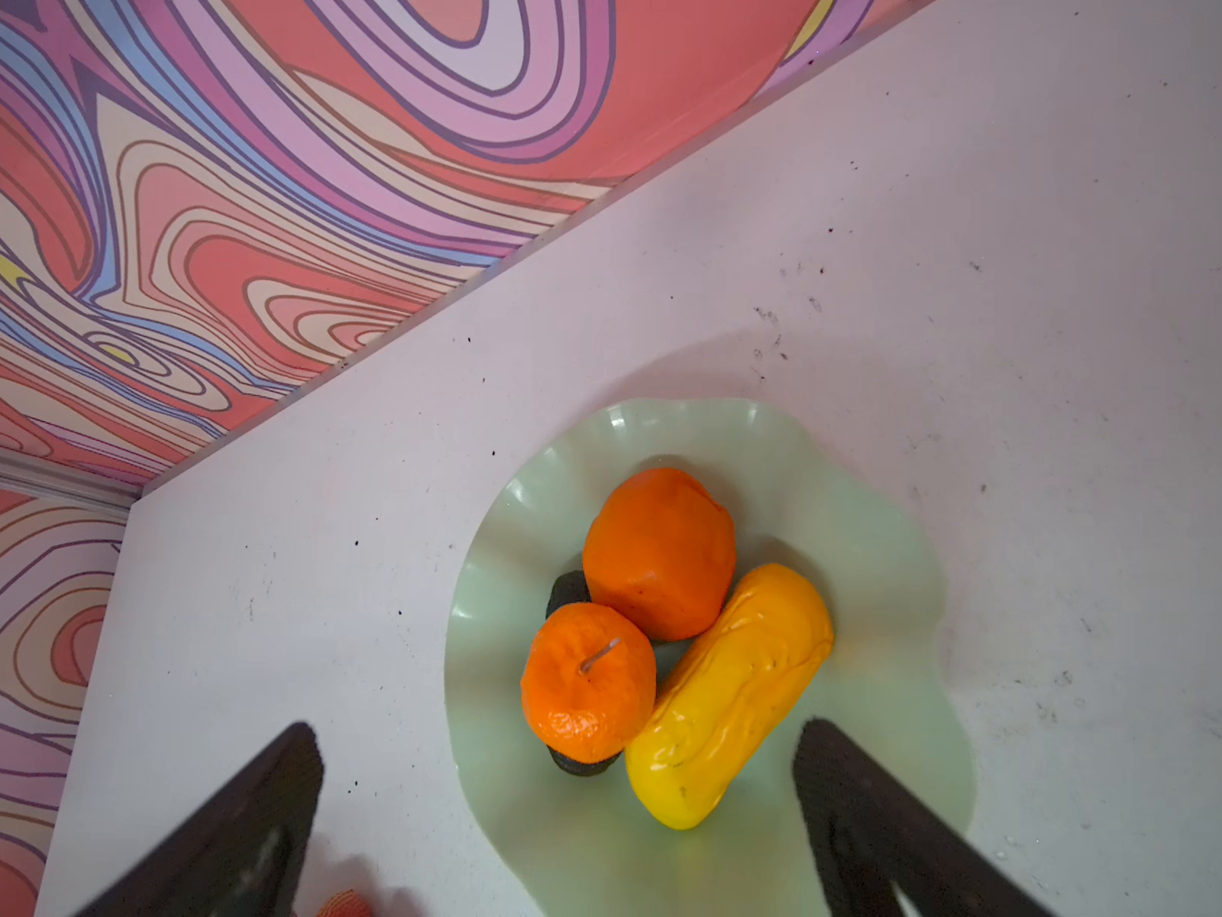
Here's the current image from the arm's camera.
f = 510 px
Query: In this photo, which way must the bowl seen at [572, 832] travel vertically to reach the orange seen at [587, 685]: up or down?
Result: Up
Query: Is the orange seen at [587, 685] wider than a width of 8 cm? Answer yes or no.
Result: No
